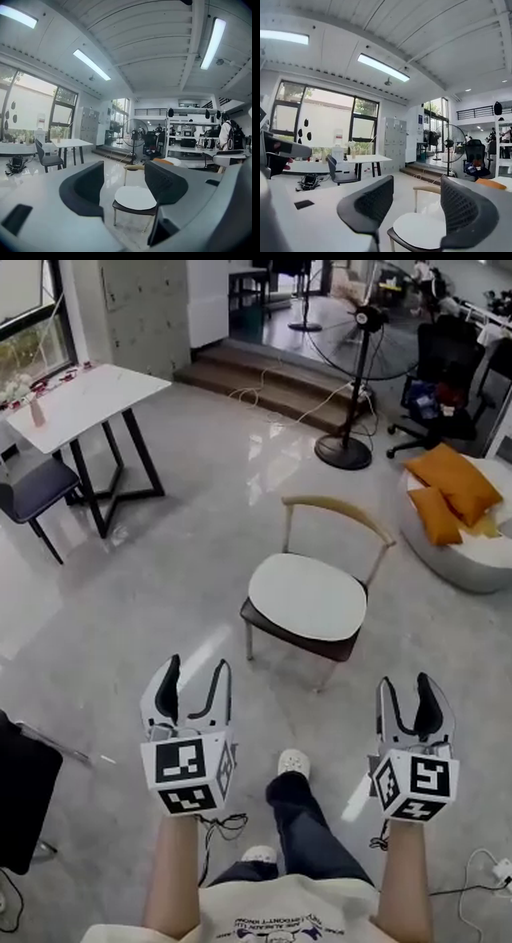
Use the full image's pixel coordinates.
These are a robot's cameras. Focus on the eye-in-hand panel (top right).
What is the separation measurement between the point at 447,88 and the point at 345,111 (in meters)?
4.10

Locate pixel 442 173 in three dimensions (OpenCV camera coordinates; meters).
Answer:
(1.646, 1.519, 2.508)

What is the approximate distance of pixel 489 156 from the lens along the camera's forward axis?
213.9 cm

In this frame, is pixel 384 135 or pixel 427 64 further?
pixel 384 135

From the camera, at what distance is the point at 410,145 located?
4.25m

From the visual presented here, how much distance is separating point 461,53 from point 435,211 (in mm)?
3458

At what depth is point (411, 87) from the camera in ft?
11.89

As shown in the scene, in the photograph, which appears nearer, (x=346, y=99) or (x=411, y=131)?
(x=346, y=99)

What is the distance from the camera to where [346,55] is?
94.39 inches

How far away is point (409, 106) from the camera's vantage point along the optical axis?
15.848 ft

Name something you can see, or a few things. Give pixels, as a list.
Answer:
- cushion [417, 229]

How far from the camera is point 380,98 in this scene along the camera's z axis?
4.36 metres

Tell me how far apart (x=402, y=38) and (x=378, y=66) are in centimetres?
84.6

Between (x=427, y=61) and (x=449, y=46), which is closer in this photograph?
(x=449, y=46)

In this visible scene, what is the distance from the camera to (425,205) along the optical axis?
1.46 metres

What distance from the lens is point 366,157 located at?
2.23 meters

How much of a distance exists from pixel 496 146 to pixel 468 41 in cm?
335.6

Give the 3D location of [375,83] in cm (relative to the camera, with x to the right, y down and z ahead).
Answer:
(-47.2, -161.6, 370.9)
